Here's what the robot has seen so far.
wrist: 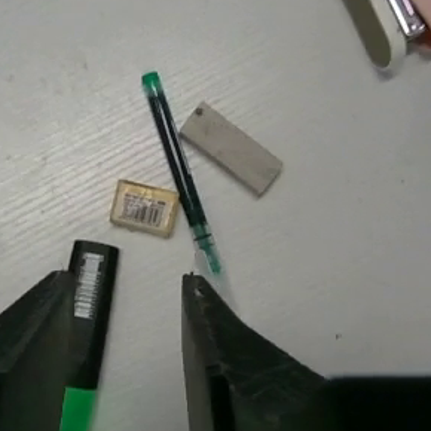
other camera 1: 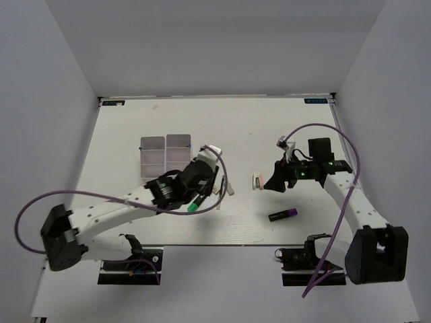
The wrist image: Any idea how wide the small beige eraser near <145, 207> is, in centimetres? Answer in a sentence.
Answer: I'd say 2.3 centimeters.
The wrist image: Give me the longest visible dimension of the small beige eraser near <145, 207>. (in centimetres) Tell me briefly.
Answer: 3.3 centimeters, roughly.
